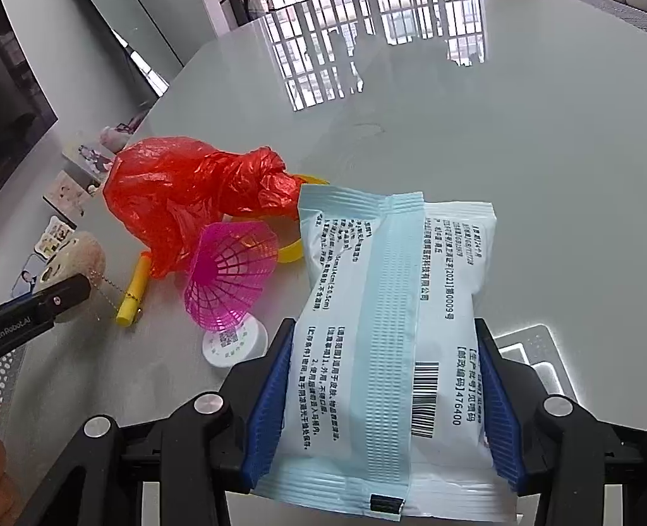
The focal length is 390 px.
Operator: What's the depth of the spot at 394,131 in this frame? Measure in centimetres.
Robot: It's 32.1 centimetres away.
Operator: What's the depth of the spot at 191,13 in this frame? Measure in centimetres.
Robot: It's 180.7 centimetres away.
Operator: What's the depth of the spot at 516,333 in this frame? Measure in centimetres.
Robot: It's 17.4 centimetres away.
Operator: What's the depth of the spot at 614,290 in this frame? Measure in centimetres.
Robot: It's 16.6 centimetres away.
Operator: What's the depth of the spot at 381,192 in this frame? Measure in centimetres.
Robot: It's 27.8 centimetres away.
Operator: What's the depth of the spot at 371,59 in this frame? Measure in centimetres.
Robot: It's 45.6 centimetres away.
